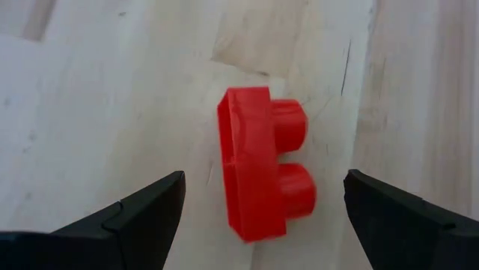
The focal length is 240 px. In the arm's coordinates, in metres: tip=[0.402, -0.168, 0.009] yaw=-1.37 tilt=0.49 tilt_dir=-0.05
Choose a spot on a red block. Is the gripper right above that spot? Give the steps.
Red block: pixel (263, 174)
Spot straight below the gripper: (263, 179)
Offset right in the picture ≈ -0.003 m
Offset up in the picture ≈ 0.003 m
Picture right, in the arm's axes = (cos(yaw), sin(yaw)) = (cos(-1.37), sin(-1.37)) = (0.199, -0.980)
Picture up, in the arm's axes = (-sin(yaw), cos(yaw)) = (0.980, 0.199)
Move = offset right · picture right + offset up · picture up = -0.003 · (0.199, -0.980) + 0.003 · (0.980, 0.199) = (0.002, 0.004) m
Goal = tip + move = (0.402, -0.168) + (0.002, 0.004) = (0.404, -0.164) m
Distance to move = √(0.002² + 0.004²) = 0.004 m
Lined up (within 0.02 m)? 0.004 < 0.02, so yes
